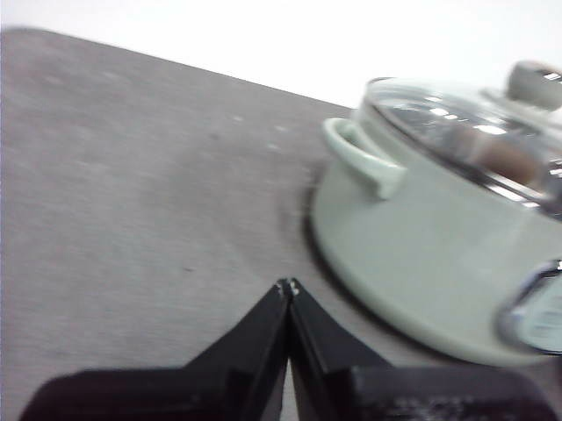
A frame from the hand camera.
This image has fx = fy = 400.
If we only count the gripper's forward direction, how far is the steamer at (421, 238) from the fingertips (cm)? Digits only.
12

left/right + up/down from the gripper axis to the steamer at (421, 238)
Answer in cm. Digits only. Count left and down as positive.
-8, 3

